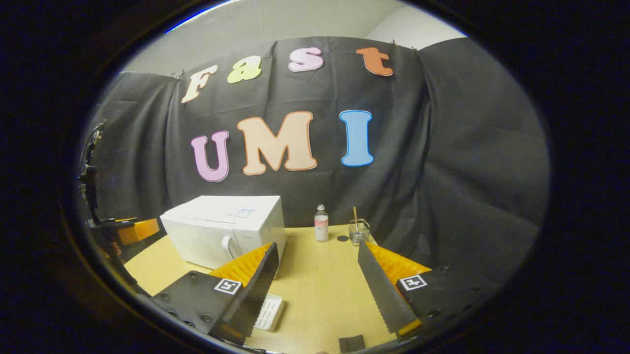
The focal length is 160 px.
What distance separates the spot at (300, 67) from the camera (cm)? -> 59.6 centimeters
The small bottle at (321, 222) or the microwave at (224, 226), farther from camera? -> the small bottle
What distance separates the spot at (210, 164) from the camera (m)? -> 0.714 meters
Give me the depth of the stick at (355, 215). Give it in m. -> 0.684 meters
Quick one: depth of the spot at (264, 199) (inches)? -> 23.5 inches
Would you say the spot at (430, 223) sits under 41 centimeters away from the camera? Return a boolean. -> false
